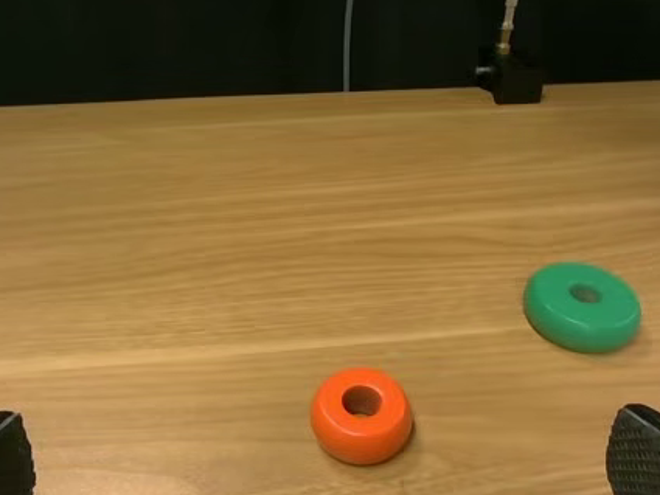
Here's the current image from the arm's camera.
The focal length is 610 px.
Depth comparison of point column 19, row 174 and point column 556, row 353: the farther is point column 19, row 174.
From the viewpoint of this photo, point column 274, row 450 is 26 cm away.
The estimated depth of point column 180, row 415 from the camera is 28 cm.
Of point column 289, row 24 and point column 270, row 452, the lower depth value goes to point column 270, row 452.
